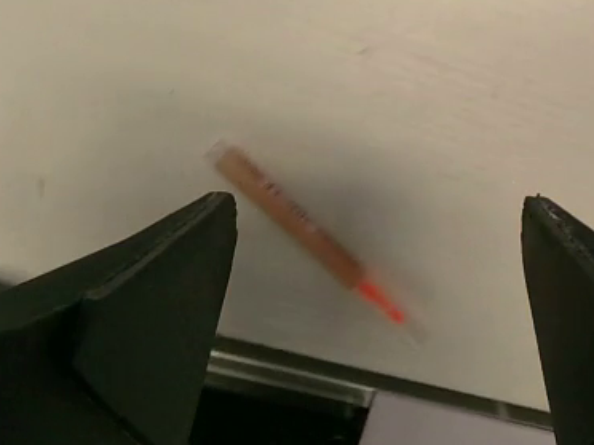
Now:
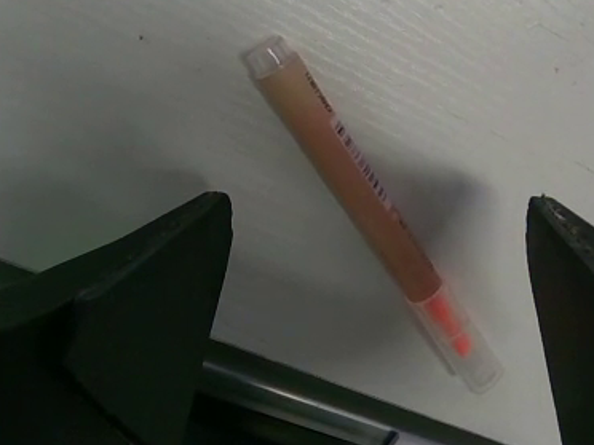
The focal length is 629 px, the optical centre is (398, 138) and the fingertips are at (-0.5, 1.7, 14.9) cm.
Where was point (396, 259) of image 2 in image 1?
[327, 260]
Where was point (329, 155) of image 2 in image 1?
[266, 203]
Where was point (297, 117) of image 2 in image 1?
[242, 183]
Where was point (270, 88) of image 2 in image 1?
[221, 169]
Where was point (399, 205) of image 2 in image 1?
[321, 224]
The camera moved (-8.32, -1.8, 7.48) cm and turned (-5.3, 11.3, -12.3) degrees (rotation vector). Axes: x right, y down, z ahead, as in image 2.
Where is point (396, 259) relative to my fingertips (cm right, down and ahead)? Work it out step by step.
Match in image 1: (327, 260)
Lens distortion: small
Without the rotation = (327, 260) rotated by (5.3, -11.3, 12.3) degrees = (180, 173)
Disparity in x = 180 − 396 = -216 px
Pixels from centre = 180 − 398 = -218 px
Depth = (focal length × move right − pixels from centre × move ahead) / disparity = (629 × (-8.32) − (-218) × 7.48) / (-216) = (-5233.28 − (-1630.64)) / (-216) = -3602.64 / (-216) = 16.7 cm
Right of the camera = (x − centre x) × depth / focal length = (396 − 398) × 16.7 / 629 = -0.1 cm
Down from the camera = (y − centre y) × depth / focal length = (259 − 138) × 16.7 / 629 = 3.2 cm
From the fingertips = (right, down, depth) − fingertips = (-0.1, 3.2, 16.7) − (-0.5, 1.7, 14.9) = (0.4, 1.5, 1.8) cm
Would closing now pinch that exact spot? no
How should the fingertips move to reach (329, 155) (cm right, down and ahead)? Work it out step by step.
Match in image 1: (266, 203)
Lens distortion: small
Without the rotation = (266, 203) rotated by (5.3, -11.3, 12.3) degrees = (125, 102)
Disparity in x = 125 − 329 = -204 px
Pixels from centre = 125 − 398 = -273 px
Depth = (focal length × move right − pixels from centre × move ahead) / disparity = (629 × (-8.32) − (-273) × 7.48) / (-204) = (-5233.28 − (-2042.04)) / (-204) = -3191.24 / (-204) = 15.6 cm
Right of the camera = (x − centre x) × depth / focal length = (329 − 398) × 15.6 / 629 = -1.7 cm
Down from the camera = (y − centre y) × depth / focal length = (155 − 138) × 15.6 / 629 = 0.4 cm
From the fingertips = (right, down, depth) − fingertips = (-1.7, 0.4, 15.6) − (-0.5, 1.7, 14.9) = (-1.2, -1.3, 0.7) cm
Would closing now pinch that exact spot? maybe
